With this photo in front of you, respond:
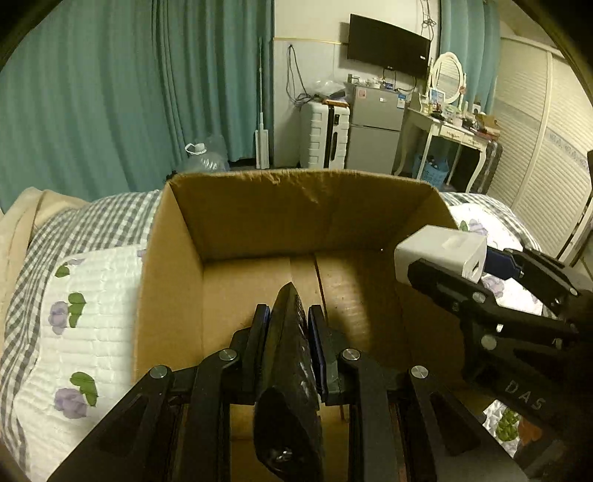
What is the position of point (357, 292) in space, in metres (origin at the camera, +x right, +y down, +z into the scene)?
(0.072, 0.040, 0.226)

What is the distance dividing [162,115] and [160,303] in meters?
2.017

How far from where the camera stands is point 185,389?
6.3 centimetres

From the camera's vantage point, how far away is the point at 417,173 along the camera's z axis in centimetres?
160.2

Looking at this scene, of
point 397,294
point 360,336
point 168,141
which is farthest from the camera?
point 168,141

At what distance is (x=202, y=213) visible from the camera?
15.8 cm

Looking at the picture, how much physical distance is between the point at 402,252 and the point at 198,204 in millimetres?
139

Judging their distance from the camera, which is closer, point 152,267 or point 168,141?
point 152,267

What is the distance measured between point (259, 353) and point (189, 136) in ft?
6.980

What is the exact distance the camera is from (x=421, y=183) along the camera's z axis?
0.166 metres

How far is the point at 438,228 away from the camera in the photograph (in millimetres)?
131

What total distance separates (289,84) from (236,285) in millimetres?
1846

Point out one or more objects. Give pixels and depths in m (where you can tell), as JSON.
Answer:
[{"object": "beige pillow", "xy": [22, 222]}, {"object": "black remote control", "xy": [291, 352], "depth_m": 0.076}, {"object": "open cardboard box", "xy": [259, 211], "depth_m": 0.170}]

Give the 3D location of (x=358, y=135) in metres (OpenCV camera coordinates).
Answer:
(0.499, -0.832, 1.399)

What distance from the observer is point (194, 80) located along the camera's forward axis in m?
1.361

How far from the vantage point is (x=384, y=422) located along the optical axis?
45 mm

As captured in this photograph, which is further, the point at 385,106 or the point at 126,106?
the point at 385,106

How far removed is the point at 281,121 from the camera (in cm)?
168.7
